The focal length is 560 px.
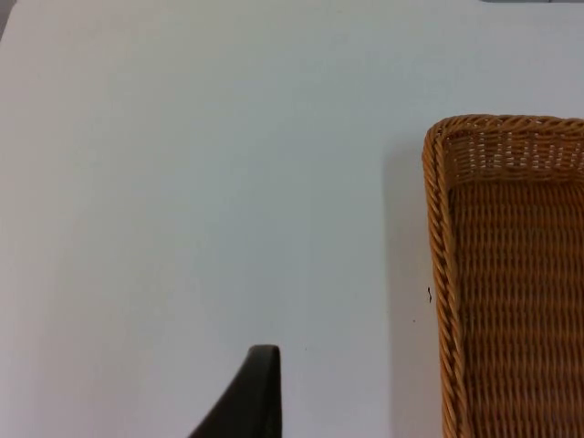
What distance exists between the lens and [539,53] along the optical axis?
0.585 metres

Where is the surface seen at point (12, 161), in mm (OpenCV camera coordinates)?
(-255, -61, 509)

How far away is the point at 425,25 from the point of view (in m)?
0.604

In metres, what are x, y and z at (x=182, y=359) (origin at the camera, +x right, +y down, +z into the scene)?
(-0.085, 0.098, 0.423)

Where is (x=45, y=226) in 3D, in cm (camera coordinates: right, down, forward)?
(-21.1, -0.2, 47.7)

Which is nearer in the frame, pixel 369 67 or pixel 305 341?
pixel 305 341

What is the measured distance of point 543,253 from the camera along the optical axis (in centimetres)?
45.5

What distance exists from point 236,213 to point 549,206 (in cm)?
26.7

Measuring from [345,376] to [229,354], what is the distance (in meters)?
0.089

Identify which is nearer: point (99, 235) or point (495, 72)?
point (99, 235)

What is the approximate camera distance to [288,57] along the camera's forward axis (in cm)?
57.8

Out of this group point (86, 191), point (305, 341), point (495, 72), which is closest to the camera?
point (305, 341)

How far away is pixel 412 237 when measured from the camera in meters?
0.476

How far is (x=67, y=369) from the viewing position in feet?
1.374

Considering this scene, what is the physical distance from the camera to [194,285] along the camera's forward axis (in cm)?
45.3

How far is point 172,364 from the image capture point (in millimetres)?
421

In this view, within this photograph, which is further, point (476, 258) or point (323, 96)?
point (323, 96)

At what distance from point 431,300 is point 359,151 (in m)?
0.155

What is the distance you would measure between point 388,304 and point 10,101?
40.5 centimetres

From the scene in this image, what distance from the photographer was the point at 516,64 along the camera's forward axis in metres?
0.577

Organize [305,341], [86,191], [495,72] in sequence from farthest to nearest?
[495,72] → [86,191] → [305,341]

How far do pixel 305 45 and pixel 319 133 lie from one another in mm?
117

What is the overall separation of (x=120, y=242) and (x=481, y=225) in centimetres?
30.2
